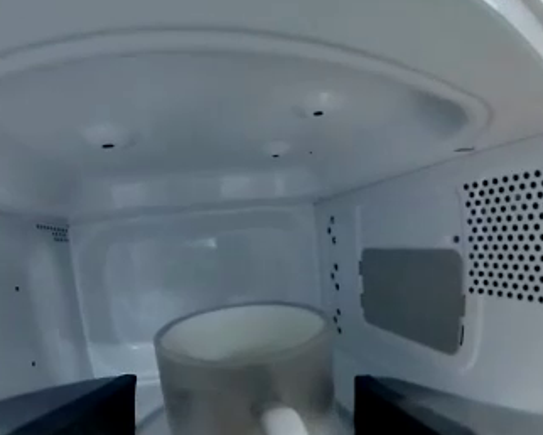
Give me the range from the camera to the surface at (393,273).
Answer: 19.4cm
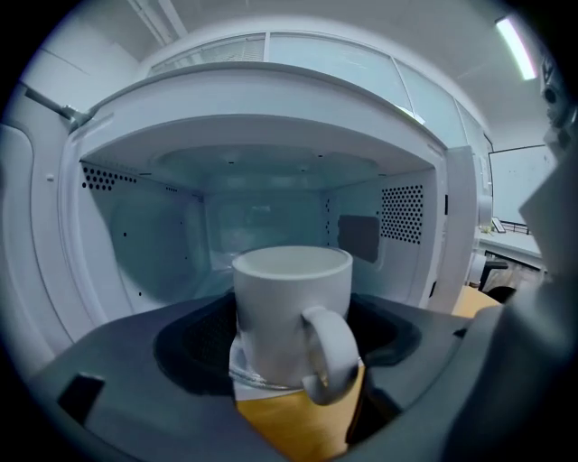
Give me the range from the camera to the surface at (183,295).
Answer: 15.8cm
